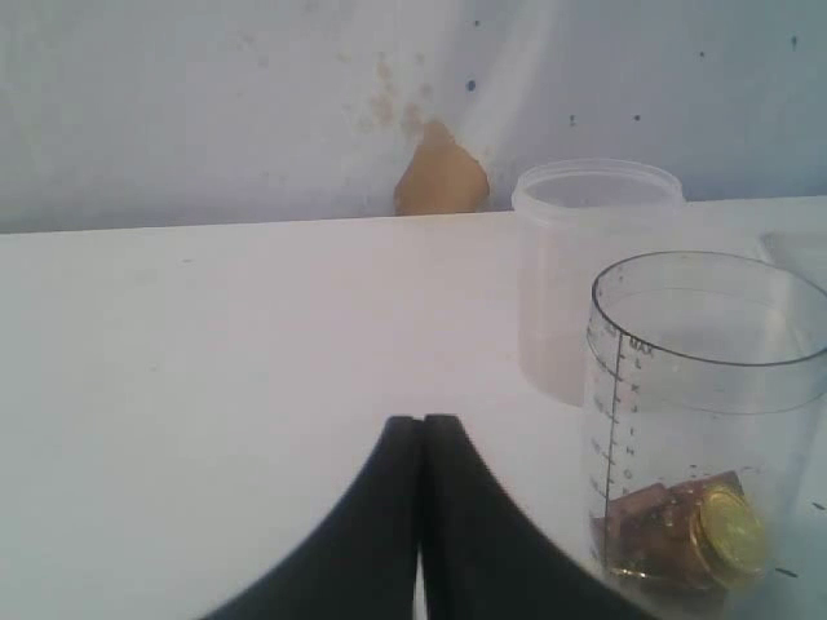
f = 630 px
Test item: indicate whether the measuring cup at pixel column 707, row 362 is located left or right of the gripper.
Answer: I'm going with right.
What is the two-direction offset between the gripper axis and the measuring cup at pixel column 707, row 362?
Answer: Shift 9.1 cm right and 2.2 cm down.
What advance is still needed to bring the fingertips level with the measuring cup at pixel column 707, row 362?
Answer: 7.7 cm from the fingertips.
